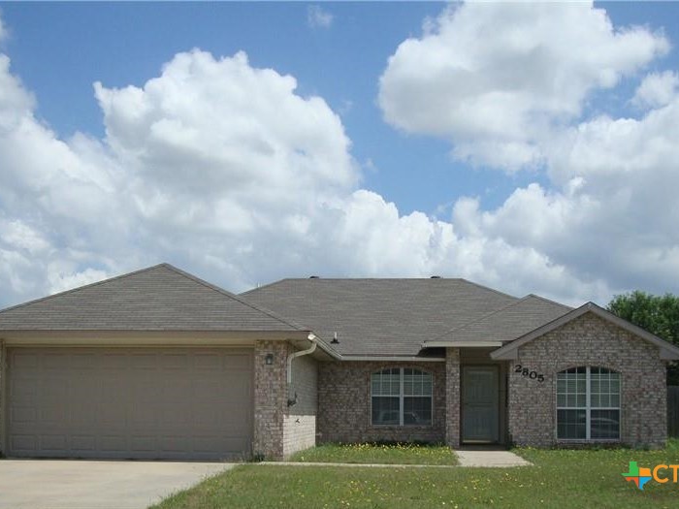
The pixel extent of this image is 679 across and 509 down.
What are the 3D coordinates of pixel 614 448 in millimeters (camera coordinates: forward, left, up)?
(22801, -6560, -4629)

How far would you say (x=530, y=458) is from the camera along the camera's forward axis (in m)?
20.2

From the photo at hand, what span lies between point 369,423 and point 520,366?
4630 millimetres

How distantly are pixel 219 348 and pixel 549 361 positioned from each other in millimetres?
8172

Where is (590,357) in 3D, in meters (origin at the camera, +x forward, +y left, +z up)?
(22.90, -6.01, -2.46)

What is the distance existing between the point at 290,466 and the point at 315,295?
12282mm

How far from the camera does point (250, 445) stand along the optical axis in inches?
774

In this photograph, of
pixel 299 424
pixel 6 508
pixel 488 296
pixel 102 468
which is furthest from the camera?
pixel 488 296

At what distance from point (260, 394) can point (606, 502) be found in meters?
8.30

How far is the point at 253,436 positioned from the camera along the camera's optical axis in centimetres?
1959

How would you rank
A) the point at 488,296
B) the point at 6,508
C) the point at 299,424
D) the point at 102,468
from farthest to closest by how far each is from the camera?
the point at 488,296 > the point at 299,424 > the point at 102,468 > the point at 6,508

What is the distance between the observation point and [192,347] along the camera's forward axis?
65.5 feet

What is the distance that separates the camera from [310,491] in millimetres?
13847

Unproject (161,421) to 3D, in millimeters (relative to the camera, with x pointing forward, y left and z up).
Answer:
(19962, 3706, -3475)

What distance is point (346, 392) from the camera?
83.9 ft

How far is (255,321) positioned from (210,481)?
4.86 meters

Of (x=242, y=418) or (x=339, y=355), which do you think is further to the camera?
(x=339, y=355)

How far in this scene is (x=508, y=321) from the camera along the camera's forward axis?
24.6m

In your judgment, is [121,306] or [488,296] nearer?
[121,306]

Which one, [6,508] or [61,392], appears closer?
[6,508]

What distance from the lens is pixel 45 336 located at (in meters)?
19.6

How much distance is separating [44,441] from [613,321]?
521 inches

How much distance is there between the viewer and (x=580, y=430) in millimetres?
23071
